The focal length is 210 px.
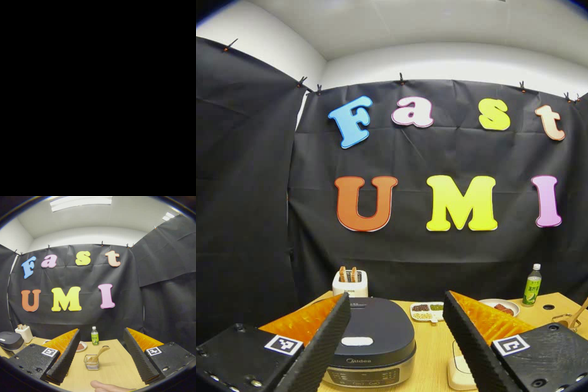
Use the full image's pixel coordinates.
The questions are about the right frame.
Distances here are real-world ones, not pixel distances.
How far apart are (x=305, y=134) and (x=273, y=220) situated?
57.6cm

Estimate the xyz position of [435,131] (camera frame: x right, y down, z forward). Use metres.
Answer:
(0.211, -0.367, 0.948)

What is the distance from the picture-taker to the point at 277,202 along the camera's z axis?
0.91m

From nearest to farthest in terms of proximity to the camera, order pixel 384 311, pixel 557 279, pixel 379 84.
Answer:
pixel 384 311, pixel 557 279, pixel 379 84

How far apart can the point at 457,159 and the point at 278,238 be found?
982 millimetres

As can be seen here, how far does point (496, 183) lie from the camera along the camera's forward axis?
855 millimetres

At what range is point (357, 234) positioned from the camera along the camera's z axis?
3.002 ft

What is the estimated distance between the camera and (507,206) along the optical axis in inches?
32.67

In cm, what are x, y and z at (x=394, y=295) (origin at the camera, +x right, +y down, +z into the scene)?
(0.4, 52.2, 83.2)

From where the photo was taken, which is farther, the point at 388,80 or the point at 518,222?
the point at 388,80

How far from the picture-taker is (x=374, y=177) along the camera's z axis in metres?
0.97

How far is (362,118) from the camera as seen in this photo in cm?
104.3

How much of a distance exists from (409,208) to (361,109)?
69.5 cm

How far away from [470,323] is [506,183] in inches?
36.25

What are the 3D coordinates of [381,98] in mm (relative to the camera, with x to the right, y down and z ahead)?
(-64, -643, 1044)

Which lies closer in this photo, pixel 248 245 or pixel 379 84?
pixel 248 245

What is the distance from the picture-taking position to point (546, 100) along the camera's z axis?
2.735ft

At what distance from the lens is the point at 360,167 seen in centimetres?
99.1

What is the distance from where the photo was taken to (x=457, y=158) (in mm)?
904

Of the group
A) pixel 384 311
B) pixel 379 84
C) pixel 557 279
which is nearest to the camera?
pixel 384 311

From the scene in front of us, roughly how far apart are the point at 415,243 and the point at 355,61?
1.93m

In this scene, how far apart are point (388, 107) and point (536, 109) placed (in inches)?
33.51

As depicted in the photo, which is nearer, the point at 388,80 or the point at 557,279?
the point at 557,279
